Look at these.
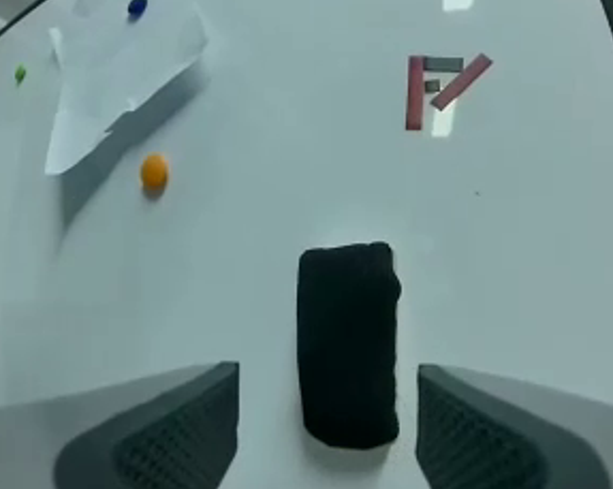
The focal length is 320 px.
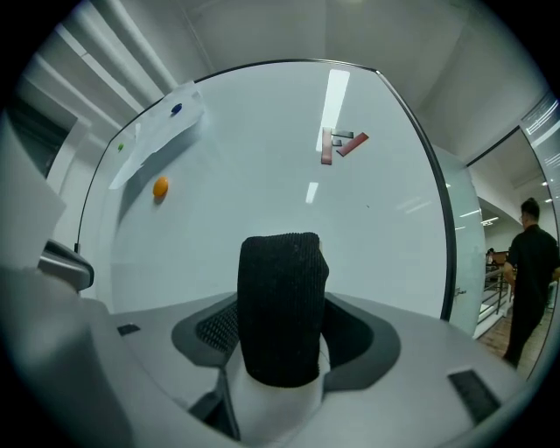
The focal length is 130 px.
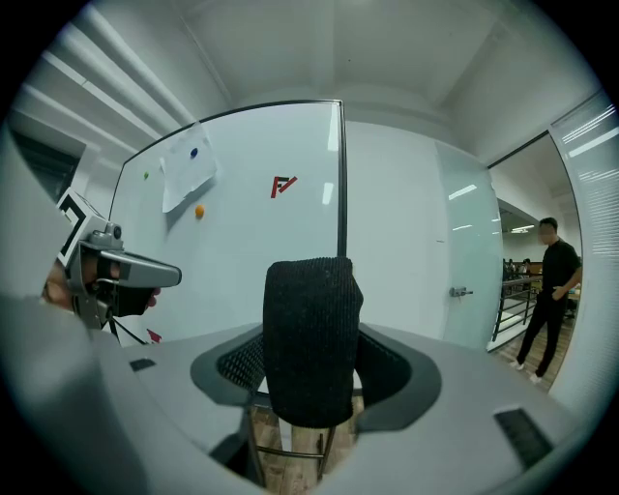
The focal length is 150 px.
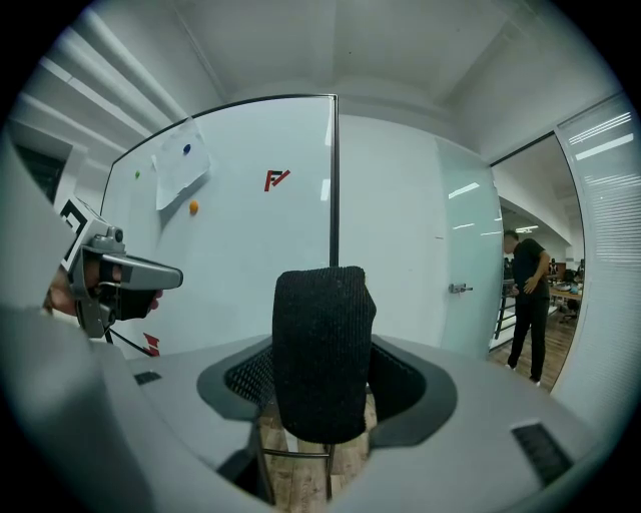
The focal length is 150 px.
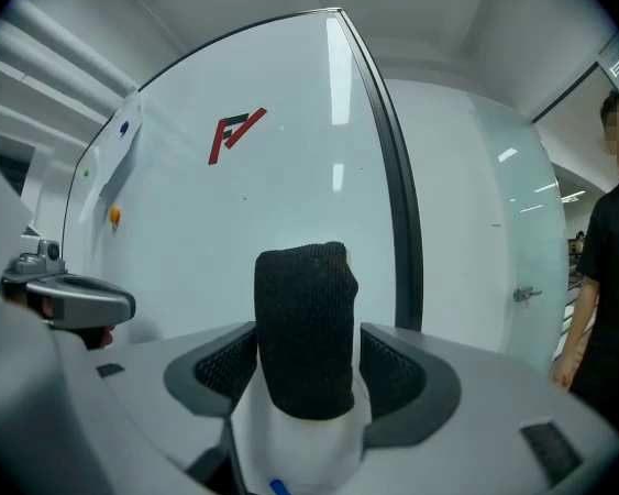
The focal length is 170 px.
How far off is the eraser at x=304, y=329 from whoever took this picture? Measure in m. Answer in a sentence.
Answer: The camera is 0.082 m from the eraser at x=304, y=329.
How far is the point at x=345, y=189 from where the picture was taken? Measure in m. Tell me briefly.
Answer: Around 0.117 m.
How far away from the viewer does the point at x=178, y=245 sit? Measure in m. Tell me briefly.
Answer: Looks like 0.136 m.
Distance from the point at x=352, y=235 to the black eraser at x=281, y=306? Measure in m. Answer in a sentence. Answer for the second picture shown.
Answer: It comes to 0.080 m.
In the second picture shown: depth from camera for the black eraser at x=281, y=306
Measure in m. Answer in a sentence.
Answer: It's 0.077 m away.
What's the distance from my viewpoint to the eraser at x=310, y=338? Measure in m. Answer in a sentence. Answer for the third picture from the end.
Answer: I'd estimate 0.075 m.
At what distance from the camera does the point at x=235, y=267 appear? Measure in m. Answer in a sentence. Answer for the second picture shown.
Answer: It's roughly 0.111 m from the lens.
